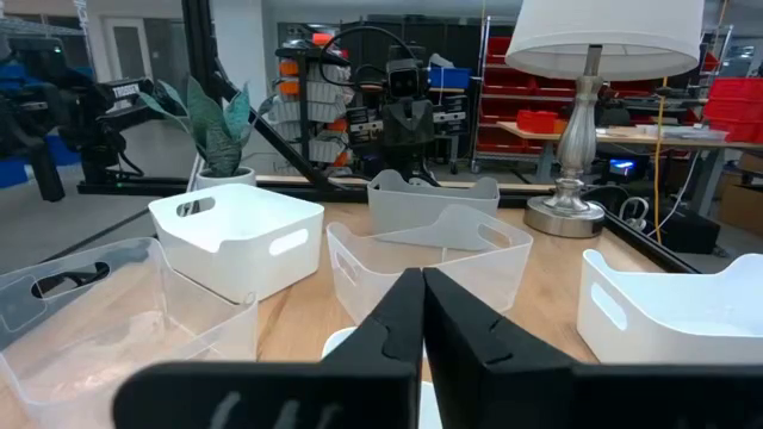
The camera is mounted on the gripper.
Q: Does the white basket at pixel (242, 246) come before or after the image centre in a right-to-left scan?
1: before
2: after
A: 2
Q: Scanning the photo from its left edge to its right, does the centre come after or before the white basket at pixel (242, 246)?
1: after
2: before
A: 1
